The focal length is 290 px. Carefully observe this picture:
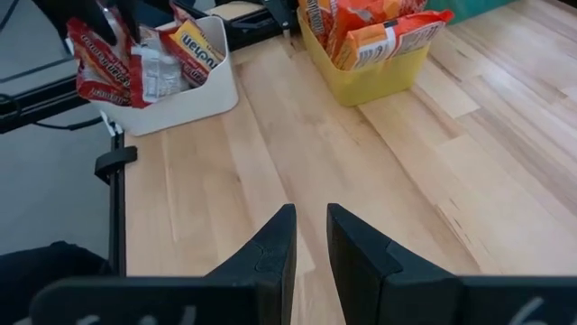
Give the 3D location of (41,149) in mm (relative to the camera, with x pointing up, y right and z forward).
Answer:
(88, -1460, 1729)

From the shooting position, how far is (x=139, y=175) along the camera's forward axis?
396 millimetres

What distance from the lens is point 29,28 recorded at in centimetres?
275.5

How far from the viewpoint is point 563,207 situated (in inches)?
11.17

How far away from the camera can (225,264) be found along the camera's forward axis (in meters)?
0.064

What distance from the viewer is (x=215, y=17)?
441mm

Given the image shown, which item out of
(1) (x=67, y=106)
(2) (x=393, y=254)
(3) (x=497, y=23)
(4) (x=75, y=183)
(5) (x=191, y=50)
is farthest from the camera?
(4) (x=75, y=183)

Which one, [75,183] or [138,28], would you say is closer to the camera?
[138,28]

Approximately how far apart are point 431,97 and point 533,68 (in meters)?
0.146

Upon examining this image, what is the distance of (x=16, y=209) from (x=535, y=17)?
2.093 metres

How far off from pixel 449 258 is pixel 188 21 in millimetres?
410

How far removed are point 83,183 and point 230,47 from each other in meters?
1.416

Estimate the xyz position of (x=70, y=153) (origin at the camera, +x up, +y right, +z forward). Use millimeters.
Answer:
(59, -1237, 1662)

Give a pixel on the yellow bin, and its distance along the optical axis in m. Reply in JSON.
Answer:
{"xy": [380, 83], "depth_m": 0.377}

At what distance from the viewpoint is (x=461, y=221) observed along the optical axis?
0.956 feet

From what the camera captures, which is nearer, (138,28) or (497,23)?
(138,28)

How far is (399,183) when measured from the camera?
1.071 feet

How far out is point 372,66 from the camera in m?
0.337

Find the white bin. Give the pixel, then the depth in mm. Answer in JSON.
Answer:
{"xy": [212, 95], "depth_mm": 408}
